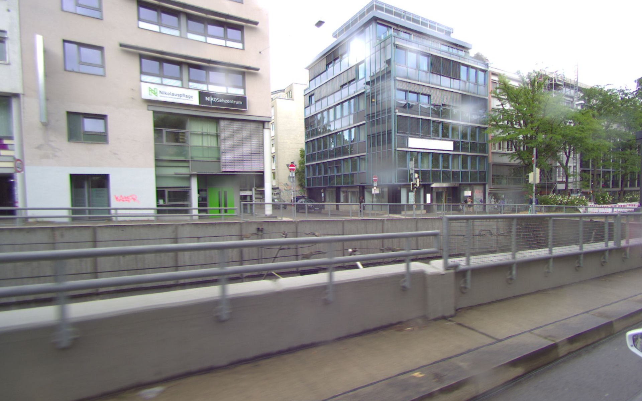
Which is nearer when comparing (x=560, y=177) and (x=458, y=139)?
(x=458, y=139)

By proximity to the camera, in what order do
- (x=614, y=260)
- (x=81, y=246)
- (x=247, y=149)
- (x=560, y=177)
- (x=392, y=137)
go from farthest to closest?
(x=560, y=177) → (x=392, y=137) → (x=247, y=149) → (x=81, y=246) → (x=614, y=260)

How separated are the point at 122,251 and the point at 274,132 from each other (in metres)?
48.6

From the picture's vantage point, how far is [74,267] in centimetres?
856

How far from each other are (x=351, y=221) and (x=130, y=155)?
14290 mm

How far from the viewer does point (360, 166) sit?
116 ft

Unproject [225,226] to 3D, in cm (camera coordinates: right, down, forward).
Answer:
(-314, 74, 1055)

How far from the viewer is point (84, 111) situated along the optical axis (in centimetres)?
1814

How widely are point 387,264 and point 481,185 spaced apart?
29041mm

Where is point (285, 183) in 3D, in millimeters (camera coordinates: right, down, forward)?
(-6482, -3203, 56669)

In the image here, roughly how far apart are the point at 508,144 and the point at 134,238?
1688 inches

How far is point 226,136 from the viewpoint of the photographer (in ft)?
73.9

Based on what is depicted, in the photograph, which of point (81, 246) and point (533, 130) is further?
point (533, 130)

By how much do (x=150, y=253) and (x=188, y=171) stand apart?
13023mm

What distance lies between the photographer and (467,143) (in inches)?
1416

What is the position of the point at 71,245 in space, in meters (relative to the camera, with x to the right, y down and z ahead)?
(-6.52, 1.07, 8.53)

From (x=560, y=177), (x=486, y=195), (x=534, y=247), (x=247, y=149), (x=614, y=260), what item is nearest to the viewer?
(x=534, y=247)

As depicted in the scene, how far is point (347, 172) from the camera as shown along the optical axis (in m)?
36.4

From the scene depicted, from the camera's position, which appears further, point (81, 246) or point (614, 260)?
point (81, 246)

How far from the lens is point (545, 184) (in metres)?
44.7

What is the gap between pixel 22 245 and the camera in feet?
26.4

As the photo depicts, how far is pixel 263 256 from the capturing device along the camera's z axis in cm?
1123

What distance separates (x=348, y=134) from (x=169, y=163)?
2045 cm
